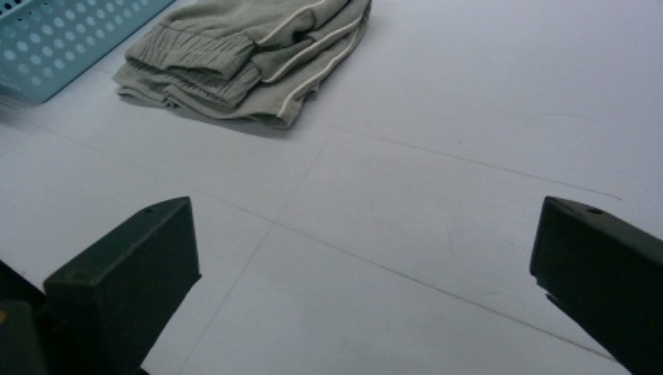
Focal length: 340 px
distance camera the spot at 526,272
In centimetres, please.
The camera is 18.3cm from the spot at 526,272.
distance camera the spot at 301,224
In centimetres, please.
Looks like 22.6cm.
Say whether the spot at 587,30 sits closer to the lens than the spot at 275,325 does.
No
